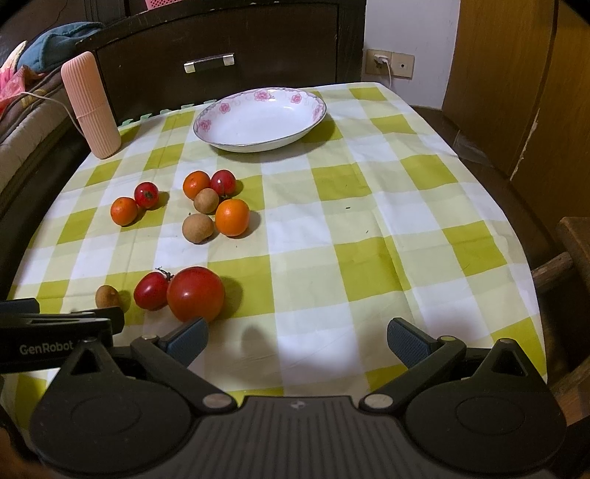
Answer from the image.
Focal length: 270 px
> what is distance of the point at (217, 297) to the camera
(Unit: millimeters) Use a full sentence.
The point at (217, 297) appears at a camera distance of 182 millimeters.
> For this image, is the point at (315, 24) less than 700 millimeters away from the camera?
yes
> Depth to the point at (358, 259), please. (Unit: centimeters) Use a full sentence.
The point at (358, 259) is at a depth of 22.7 centimeters.
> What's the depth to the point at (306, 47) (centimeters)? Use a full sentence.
Relative to the camera, the point at (306, 47) sits at a depth of 37.4 centimeters.
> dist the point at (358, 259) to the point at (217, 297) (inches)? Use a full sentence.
The 3D distance between the point at (358, 259) and the point at (217, 297) comes to 4.6 inches.
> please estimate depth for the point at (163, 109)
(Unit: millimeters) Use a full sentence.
Along the camera's viewing axis, the point at (163, 109) is 433 millimeters out.
